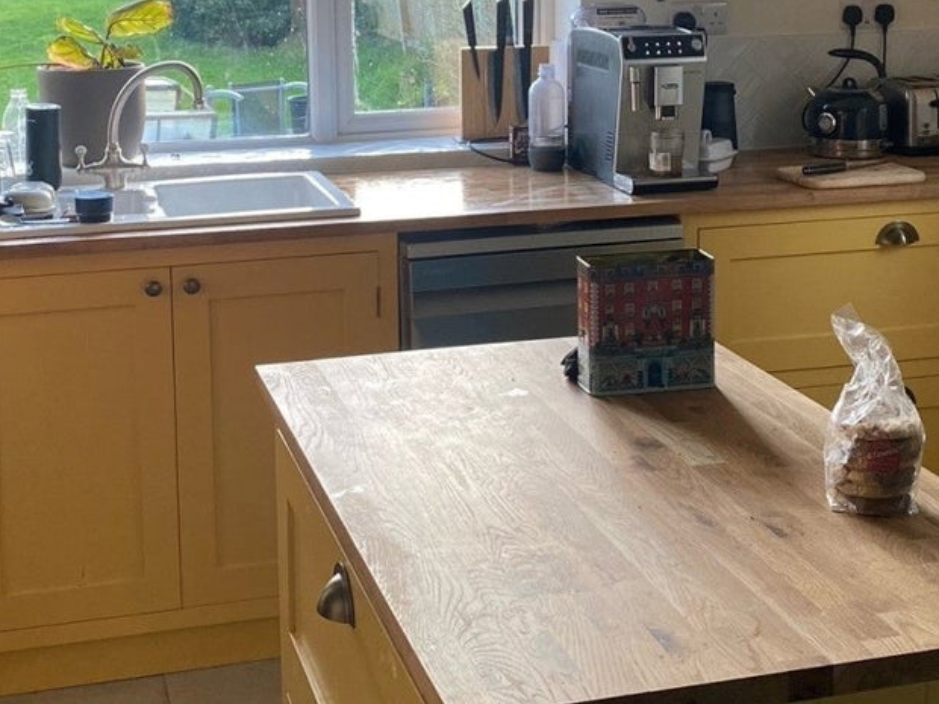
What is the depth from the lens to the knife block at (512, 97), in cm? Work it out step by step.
Opposite edges: (507, 47), (507, 140)
Real size across the line of sight ≈ 21.7 cm
Size in the image = 140 − 47 = 93 px
Focal length ≈ 1620 px
Distance = focal length × real size ÷ size in the image = 1620 × 21.7 ÷ 93 = 378.0 cm
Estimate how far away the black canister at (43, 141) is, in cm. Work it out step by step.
Opposite edges: (51, 104), (52, 189)
Real size across the line of sight ≈ 17.5 cm
Size in the image = √((52 − 51)² + (189 − 104)²) = 85 px
Distance = focal length × real size ÷ size in the image = 1620 × 17.5 ÷ 85 = 333.5 cm
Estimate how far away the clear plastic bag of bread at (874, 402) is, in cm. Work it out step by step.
Opposite edges: (860, 318), (848, 514)
Real size across the line of sight ≈ 19.1 cm
Size in the image = √((860 − 848)² + (514 − 318)²) = 196 px
Distance = focal length × real size ÷ size in the image = 1620 × 19.1 ÷ 196 = 157.9 cm
